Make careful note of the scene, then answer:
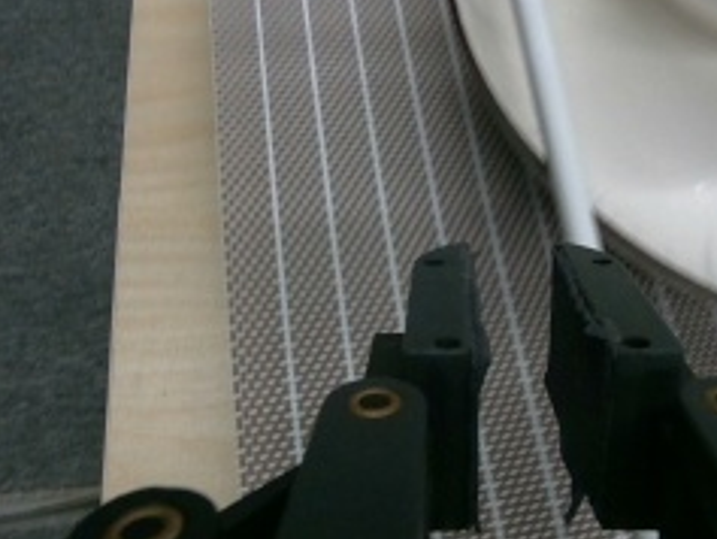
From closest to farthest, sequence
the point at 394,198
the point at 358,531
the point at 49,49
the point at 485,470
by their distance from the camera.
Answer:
the point at 358,531 < the point at 485,470 < the point at 394,198 < the point at 49,49

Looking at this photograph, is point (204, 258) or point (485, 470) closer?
point (485, 470)

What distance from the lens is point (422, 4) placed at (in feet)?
0.607

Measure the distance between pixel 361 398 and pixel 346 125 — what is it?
0.368ft

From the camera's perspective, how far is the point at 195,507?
0.203ft

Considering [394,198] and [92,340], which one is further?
[92,340]

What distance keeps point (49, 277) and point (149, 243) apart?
0.739m

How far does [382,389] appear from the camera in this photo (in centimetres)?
7.2

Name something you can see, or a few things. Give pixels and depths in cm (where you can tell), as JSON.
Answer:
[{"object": "white chopstick", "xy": [546, 86]}, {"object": "striped placemat", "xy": [319, 116], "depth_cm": 17.2}]

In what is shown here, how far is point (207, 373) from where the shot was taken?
16.7 centimetres

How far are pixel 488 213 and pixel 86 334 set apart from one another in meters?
0.752

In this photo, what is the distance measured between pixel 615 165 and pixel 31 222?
2.811ft

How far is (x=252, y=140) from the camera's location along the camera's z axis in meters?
0.170

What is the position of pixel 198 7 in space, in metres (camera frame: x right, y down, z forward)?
(-0.047, -0.079, 0.205)

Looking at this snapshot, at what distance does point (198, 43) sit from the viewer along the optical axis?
0.659 ft

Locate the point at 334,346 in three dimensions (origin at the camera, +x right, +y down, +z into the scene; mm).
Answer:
(-5, 17, 150)

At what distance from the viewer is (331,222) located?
161 millimetres

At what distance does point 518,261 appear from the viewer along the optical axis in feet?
0.511
